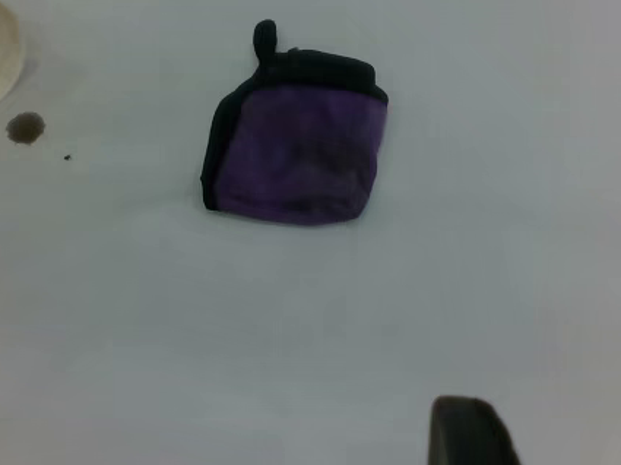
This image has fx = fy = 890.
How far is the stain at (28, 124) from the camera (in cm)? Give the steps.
Actual size: about 2.6 cm
Edges: (12, 141), (39, 114)
Size in pixels = sqrt((39 - 12)^2 + (141 - 114)^2) = 38 px
Depth = focal length * actual size / size in pixels = 890 * 2.6 / 38 = 60.9 cm
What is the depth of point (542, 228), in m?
0.527
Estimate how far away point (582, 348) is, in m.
0.487
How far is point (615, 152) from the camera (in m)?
0.552
